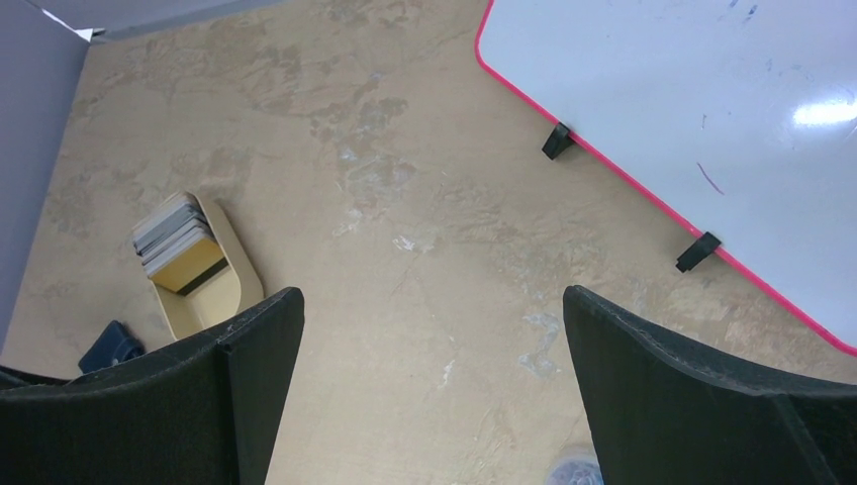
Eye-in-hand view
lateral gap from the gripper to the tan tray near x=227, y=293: left by 241 mm
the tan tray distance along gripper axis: 196 mm
